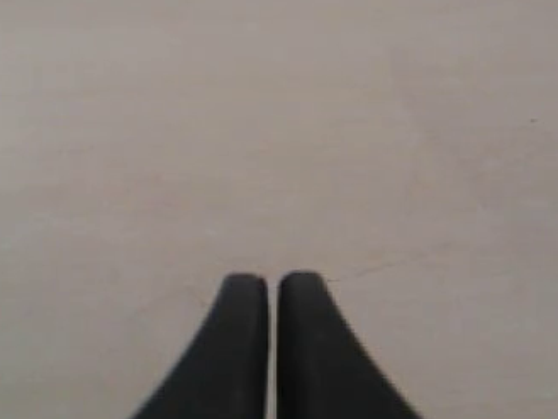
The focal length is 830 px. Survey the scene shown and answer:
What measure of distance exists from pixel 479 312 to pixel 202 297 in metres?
0.111

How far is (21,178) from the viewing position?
39.8cm

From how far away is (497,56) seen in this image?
1.596 ft

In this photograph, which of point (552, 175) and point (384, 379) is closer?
point (384, 379)

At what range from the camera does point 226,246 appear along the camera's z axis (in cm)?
36.7

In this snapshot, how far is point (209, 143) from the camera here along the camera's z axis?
16.56 inches

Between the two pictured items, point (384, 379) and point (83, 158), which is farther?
point (83, 158)

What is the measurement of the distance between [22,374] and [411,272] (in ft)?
0.517

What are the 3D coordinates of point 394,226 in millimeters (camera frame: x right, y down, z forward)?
(52, 7, 377)

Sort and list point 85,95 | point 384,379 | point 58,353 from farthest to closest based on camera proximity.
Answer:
1. point 85,95
2. point 58,353
3. point 384,379

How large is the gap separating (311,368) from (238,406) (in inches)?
0.43

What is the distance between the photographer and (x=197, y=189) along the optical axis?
395 mm

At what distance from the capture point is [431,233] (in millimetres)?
374

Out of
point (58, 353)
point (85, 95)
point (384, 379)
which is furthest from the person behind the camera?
point (85, 95)

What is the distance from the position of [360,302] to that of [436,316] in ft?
0.100

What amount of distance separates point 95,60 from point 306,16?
0.136 meters

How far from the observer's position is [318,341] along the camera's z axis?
0.320 feet

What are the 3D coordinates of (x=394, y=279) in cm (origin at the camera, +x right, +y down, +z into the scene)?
(4.8, 2.9, 35.3)

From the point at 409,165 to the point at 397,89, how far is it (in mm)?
69

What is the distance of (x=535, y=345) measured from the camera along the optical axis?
32.9cm

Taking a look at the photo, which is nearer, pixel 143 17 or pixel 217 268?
pixel 217 268

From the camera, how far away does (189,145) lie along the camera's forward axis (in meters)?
0.420

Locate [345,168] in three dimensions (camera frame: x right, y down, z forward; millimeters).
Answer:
(32, -20, 407)
